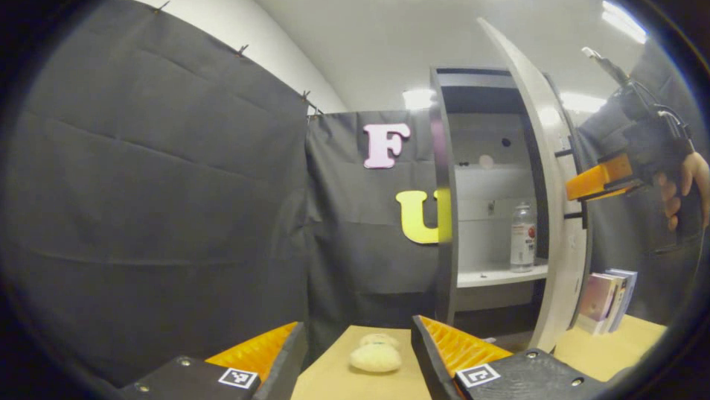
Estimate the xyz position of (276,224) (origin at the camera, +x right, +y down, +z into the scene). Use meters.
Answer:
(-0.396, 0.142, 1.149)

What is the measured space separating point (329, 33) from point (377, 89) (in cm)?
136.9

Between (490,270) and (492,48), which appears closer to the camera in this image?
(490,270)

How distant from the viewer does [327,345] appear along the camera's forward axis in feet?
3.55

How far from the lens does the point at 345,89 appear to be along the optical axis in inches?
128.85

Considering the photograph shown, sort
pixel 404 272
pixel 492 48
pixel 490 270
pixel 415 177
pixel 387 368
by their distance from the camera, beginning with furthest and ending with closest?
pixel 492 48 > pixel 415 177 > pixel 404 272 > pixel 490 270 > pixel 387 368

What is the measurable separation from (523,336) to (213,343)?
104.2cm

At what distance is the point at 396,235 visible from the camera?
1.19m

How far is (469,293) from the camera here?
696mm

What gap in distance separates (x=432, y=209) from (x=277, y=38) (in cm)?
238.8

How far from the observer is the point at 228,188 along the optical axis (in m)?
0.90

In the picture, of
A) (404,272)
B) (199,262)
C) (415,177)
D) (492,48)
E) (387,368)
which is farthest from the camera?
(492,48)

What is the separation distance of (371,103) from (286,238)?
10.731 ft

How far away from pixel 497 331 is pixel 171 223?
1101 millimetres

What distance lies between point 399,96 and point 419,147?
8.140 feet

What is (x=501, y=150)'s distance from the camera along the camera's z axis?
80.1cm

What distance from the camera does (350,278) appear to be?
1161 mm

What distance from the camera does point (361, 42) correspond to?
7.230 feet

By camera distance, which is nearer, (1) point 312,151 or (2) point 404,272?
(2) point 404,272

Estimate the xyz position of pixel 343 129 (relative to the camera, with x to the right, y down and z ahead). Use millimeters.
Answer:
(-79, -552, 1586)

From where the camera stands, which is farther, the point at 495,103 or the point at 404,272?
the point at 404,272

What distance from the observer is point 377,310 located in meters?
1.09

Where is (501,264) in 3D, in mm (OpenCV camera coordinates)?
(501, 251, 672)
